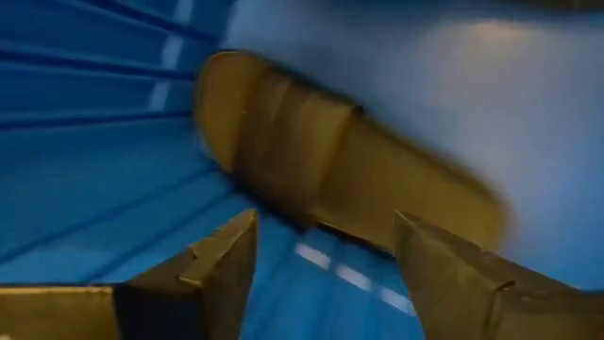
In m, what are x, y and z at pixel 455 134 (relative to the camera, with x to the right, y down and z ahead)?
(0.113, -0.028, 0.226)

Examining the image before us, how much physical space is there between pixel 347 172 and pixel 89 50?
174 millimetres

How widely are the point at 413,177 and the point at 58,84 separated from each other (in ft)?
0.72

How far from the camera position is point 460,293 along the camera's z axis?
68 mm

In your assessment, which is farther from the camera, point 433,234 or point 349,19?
point 349,19

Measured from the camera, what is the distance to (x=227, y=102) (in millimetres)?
242

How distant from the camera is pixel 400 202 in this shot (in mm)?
226

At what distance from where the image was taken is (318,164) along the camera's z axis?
22.5 cm

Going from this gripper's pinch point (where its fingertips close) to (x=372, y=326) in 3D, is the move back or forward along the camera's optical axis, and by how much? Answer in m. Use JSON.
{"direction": "forward", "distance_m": 0.061}

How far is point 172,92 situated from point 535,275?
0.24 m

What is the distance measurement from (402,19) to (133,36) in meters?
0.18

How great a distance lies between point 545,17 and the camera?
19.7 centimetres

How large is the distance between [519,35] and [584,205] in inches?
5.06

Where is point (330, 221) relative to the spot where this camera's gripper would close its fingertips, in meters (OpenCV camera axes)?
(0.011, 0.019, 0.132)

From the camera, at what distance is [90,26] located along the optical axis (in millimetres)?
153

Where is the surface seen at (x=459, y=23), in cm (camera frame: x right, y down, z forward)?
(10.8, -10.4, 21.0)

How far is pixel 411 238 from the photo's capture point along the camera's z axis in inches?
3.55

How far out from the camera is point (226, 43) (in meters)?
0.26

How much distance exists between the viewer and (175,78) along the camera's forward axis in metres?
0.23

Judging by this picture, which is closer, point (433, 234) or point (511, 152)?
point (433, 234)

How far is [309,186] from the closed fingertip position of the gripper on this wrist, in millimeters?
122

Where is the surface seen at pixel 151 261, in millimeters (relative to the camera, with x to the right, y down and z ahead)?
(-72, 42, 145)

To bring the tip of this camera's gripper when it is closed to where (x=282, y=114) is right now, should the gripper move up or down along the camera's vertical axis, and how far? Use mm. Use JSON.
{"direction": "up", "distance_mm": 62}

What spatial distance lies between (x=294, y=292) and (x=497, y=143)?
17.8cm

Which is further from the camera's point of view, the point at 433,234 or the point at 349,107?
the point at 349,107
